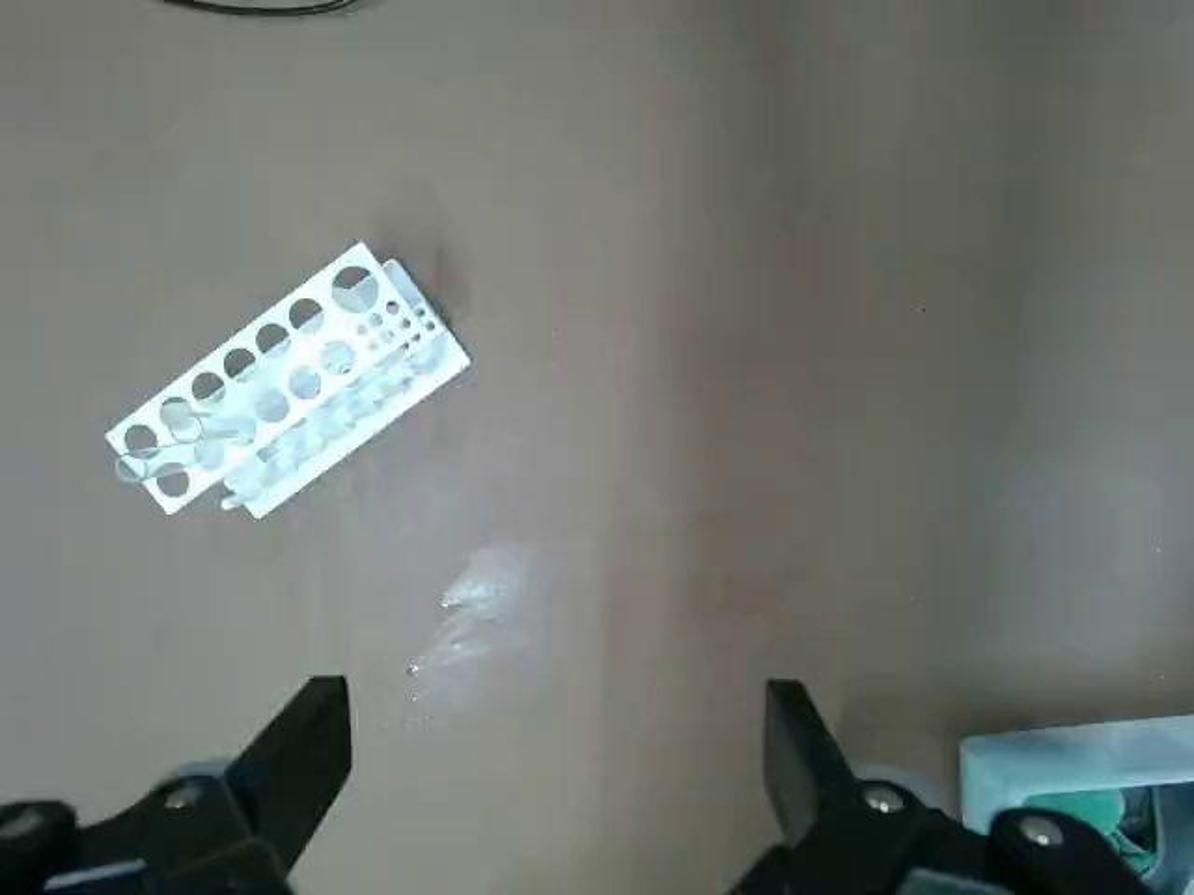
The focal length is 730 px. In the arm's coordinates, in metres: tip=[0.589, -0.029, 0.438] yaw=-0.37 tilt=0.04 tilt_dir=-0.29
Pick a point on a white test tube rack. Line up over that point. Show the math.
White test tube rack: pixel (278, 403)
Where the gripper would land: (580, 453)
Error right in the image ≈ -0.201 m
Error up in the image ≈ 0.046 m
Image right, in the arm's axes = (cos(yaw), sin(yaw)) = (cos(-0.37), sin(-0.37)) = (0.932, -0.362)
Image up, in the arm's axes = (-sin(yaw), cos(yaw)) = (0.362, 0.932)
Move = error right · image right + error up · image up = -0.201 · (0.932, -0.362) + 0.046 · (0.362, 0.932) = (-0.171, 0.116) m
New position = tip + move = (0.589, -0.029) + (-0.171, 0.116) = (0.418, 0.087) m
Distance to move = √((-0.171)² + 0.116²) = 0.207 m
Lined up already (within 0.02 m)? 0.207 ≥ 0.02, so no
